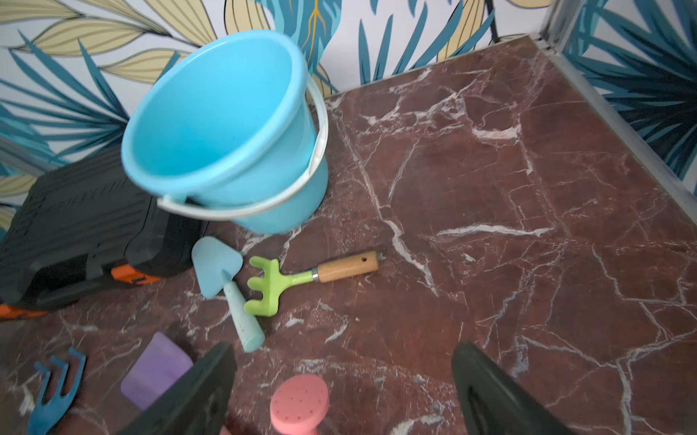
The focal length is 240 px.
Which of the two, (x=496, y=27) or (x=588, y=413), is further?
(x=496, y=27)

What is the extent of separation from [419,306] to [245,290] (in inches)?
9.63

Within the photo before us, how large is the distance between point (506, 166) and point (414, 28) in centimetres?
29.8

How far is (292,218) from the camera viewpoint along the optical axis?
0.357 m

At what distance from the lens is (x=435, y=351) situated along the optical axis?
0.267 metres

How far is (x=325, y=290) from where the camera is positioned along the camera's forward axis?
32.8 cm

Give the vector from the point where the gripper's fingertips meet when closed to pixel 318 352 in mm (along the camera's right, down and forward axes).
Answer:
(-29, 106, 201)

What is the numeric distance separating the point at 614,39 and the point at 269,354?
25.84 inches

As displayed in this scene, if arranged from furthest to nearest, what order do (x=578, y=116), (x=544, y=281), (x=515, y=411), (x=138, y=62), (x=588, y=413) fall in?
(x=138, y=62)
(x=578, y=116)
(x=544, y=281)
(x=588, y=413)
(x=515, y=411)

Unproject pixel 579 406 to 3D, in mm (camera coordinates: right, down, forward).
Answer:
(215, 163, 221)

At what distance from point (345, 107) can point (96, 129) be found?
1.893 ft

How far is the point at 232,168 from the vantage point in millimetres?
223

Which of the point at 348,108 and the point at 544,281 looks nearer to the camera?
the point at 544,281

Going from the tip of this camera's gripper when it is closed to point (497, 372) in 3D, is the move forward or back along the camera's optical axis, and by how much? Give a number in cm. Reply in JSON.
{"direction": "back", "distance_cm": 2.0}

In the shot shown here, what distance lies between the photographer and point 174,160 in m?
0.305

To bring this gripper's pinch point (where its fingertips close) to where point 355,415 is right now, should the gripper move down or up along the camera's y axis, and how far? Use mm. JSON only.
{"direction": "down", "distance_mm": 148}

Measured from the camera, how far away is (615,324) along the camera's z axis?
239 millimetres

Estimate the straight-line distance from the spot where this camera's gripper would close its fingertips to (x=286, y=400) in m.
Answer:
0.119

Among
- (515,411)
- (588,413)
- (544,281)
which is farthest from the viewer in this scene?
(544,281)

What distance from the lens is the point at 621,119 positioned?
1.241 feet

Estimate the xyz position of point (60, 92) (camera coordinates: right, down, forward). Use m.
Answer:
(-0.563, -0.227, 0.488)

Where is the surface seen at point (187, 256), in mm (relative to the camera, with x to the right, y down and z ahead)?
(-241, 61, 381)

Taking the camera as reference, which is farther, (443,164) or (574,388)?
(443,164)

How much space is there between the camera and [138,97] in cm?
51.0

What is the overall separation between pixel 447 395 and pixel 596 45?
0.552 metres

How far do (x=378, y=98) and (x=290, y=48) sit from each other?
24.1cm

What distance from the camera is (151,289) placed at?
402 millimetres
